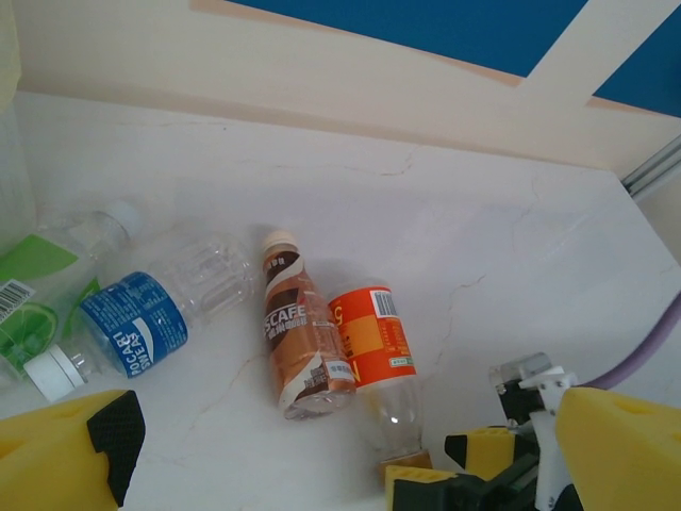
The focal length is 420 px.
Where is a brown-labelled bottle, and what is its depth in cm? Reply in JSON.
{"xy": [296, 331], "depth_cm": 31.2}
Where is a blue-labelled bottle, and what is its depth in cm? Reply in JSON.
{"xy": [136, 331], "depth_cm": 26.7}
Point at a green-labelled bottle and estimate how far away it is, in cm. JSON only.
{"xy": [27, 293], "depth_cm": 26.0}
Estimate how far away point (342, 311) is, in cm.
34.4
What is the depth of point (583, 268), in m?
0.572
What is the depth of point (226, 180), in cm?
43.8
